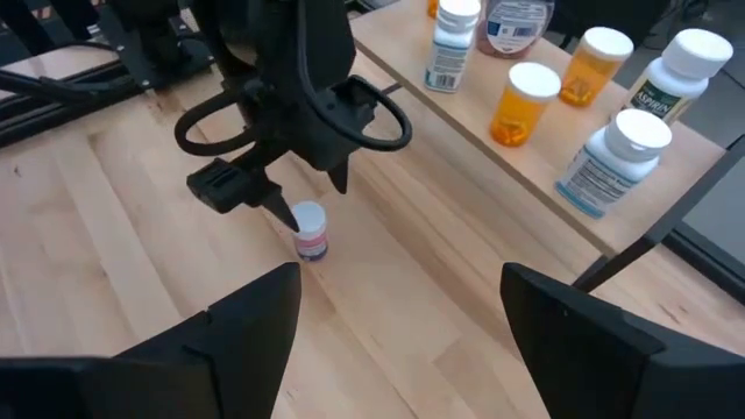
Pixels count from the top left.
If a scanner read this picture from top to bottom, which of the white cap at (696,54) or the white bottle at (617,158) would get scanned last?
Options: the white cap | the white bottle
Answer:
the white bottle
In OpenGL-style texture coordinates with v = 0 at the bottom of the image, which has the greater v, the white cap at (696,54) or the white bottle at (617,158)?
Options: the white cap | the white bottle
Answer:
the white cap
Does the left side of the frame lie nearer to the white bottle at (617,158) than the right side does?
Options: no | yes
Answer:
no
